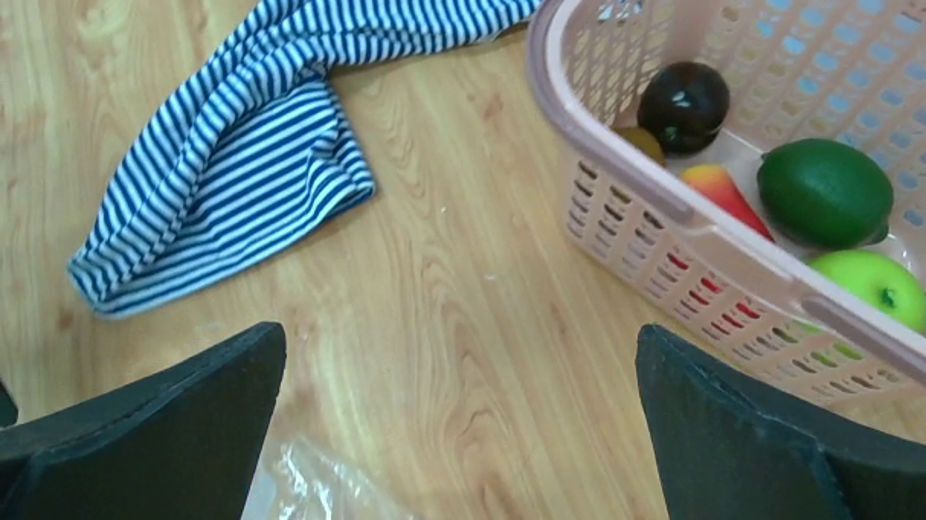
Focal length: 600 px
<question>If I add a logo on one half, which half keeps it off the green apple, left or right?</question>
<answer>left</answer>
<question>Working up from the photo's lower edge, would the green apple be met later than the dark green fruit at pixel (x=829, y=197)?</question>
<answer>no</answer>
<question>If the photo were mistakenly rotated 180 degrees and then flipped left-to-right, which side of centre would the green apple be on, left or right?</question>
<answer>right</answer>
